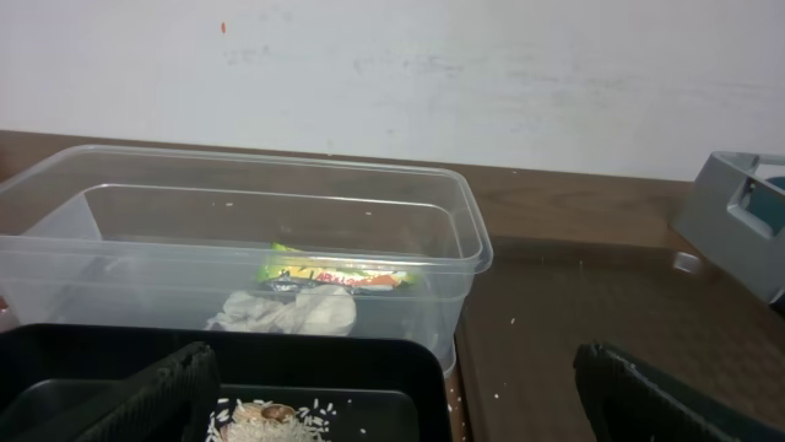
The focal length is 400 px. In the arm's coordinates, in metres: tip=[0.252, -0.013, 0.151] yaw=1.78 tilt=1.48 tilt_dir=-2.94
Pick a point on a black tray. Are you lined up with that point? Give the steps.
Black tray: pixel (64, 360)
Where the gripper would land if it went straight down: below the picture
Gap right in the picture ~ -0.195 m
Gap up in the picture ~ 0.104 m
Picture right, in the arm's axes = (cos(yaw), sin(yaw)) = (cos(1.78), sin(1.78)) = (-0.208, 0.978)
Picture up, in the arm's axes = (-sin(yaw), cos(yaw)) = (-0.978, -0.208)
Move = gap right * picture right + gap up * picture up = -0.195 * (-0.208, 0.978) + 0.104 * (-0.978, -0.208) = (-0.061, -0.212) m
New position = tip + move = (0.252, -0.013) + (-0.061, -0.212) = (0.191, -0.225) m
Distance to move = sqrt((-0.061)**2 + (-0.212)**2) = 0.221 m
Lined up (within 0.02 m)? 0.221 >= 0.02, so no
